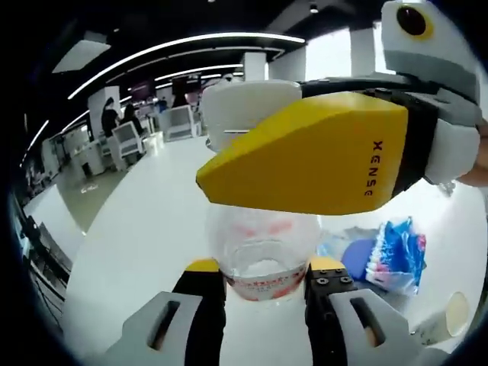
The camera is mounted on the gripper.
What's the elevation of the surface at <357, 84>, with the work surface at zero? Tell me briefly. It's 22.0 cm up.
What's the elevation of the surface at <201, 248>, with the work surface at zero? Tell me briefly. It's 0.0 cm up.
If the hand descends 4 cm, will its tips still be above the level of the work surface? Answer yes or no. Yes.
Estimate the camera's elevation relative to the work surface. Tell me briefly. The camera is at 20.8 cm.
